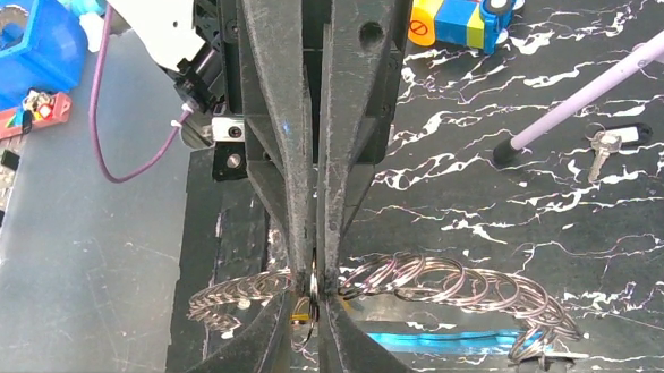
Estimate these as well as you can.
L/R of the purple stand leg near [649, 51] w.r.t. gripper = right
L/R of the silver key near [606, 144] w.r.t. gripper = right
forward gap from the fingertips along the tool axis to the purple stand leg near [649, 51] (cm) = 21.8
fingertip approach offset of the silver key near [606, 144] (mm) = 269
